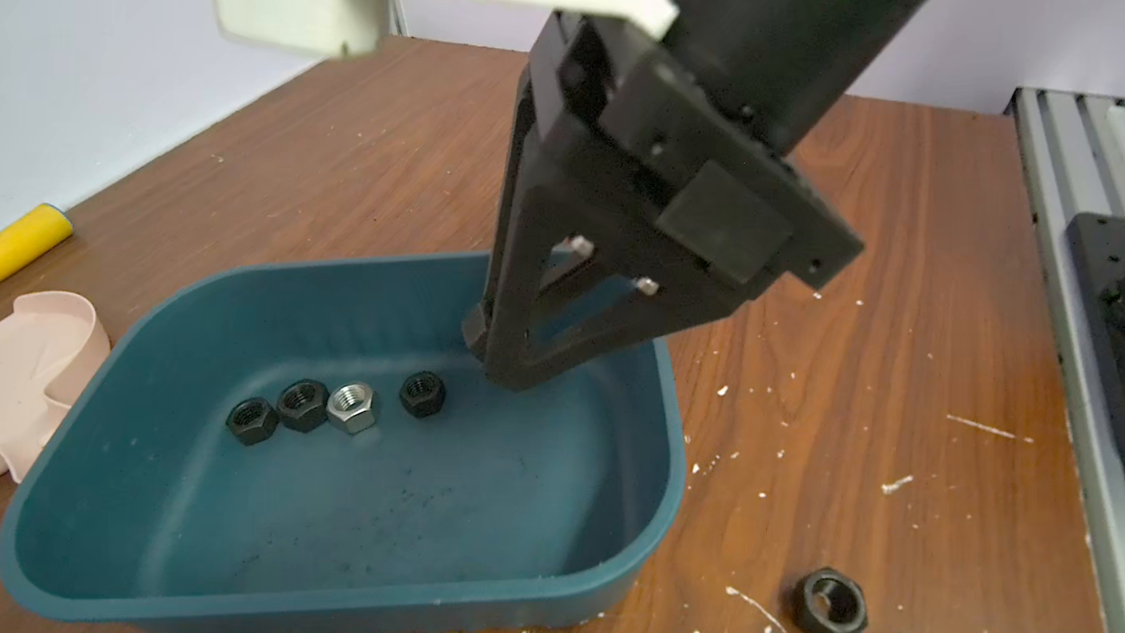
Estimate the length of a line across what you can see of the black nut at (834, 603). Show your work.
True size: about 2.8 cm
Edge pixels: (797, 623), (860, 589)
Apparent size = sqrt((860 - 797)^2 + (623 - 589)^2) = 72 px
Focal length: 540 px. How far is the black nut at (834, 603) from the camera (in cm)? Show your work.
Distance from the camera = focal length * true size / apparent size = 540 * 2.8 / 72 = 21.0 cm
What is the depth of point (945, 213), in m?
0.386
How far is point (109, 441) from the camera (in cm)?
23.3
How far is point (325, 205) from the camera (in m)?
0.439
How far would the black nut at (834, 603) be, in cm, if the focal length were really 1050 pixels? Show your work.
Distance from the camera = focal length * true size / apparent size = 1050 * 2.8 / 72 = 40.8 cm
